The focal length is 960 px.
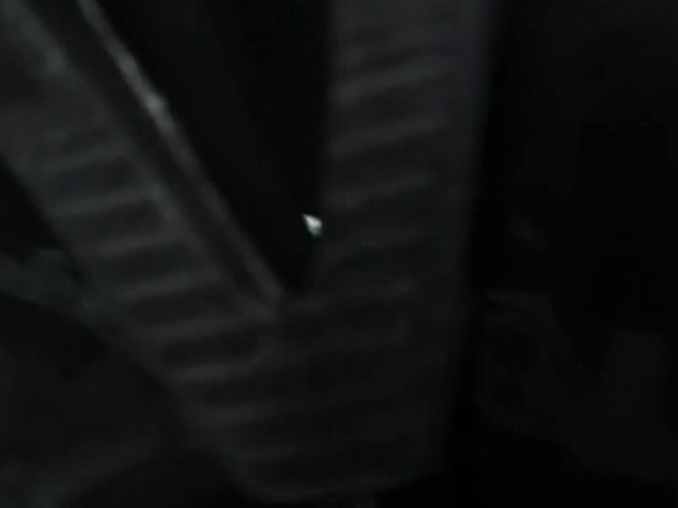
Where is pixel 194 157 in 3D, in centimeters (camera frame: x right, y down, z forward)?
(-1.0, -0.7, 6.8)

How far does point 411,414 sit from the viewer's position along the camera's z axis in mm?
68

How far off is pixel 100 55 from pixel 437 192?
0.03 metres

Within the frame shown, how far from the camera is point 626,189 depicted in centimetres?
6.4

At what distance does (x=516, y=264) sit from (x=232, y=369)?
2.1cm

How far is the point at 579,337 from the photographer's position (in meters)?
0.07

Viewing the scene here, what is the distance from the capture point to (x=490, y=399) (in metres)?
0.07

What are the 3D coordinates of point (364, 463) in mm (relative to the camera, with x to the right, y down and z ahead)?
(2, 15, 68)

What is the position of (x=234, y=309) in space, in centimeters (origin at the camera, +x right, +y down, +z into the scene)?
(-0.7, 0.4, 6.6)

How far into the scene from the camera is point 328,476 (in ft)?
0.22

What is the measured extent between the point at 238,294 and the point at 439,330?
0.01 meters

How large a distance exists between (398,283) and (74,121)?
0.02 metres

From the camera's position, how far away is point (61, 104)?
0.207 feet

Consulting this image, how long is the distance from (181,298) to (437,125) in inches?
0.83

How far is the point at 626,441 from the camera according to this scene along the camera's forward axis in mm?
69

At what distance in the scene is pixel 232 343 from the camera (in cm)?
6.6

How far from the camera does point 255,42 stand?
7.0cm

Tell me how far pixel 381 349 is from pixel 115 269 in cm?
1.9
